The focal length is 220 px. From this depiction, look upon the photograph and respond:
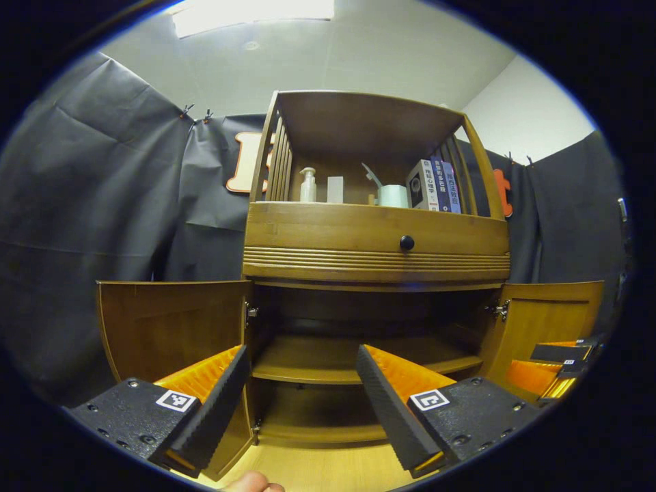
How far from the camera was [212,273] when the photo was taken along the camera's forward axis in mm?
700

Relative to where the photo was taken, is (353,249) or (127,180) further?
(127,180)

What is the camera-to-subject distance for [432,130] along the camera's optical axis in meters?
0.567

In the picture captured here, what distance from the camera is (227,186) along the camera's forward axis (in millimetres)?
743

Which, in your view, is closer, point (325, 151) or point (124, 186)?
point (124, 186)

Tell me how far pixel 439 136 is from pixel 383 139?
8.09 inches

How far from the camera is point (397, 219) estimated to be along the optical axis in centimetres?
31.6

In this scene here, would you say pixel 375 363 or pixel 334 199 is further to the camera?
pixel 334 199

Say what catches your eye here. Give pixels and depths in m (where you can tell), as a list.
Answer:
- bare inner shelf (345, 355): 0.492 m
- dark knob (406, 242)
- pump bottle (307, 186)
- white cup (393, 195)
- wooden shoe cabinet (376, 242): 0.312 m

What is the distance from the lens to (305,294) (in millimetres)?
679

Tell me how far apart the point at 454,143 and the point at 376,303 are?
665 millimetres

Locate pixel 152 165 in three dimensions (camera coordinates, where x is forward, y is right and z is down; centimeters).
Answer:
(55.7, -62.7, -34.7)

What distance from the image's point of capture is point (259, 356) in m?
0.442

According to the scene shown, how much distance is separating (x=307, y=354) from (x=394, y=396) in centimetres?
48.8

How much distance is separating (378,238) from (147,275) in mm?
723

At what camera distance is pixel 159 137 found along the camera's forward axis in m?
0.571

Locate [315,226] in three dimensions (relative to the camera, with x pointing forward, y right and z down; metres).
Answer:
(0.308, -0.018, -0.031)

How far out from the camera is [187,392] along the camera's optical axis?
0.204ft
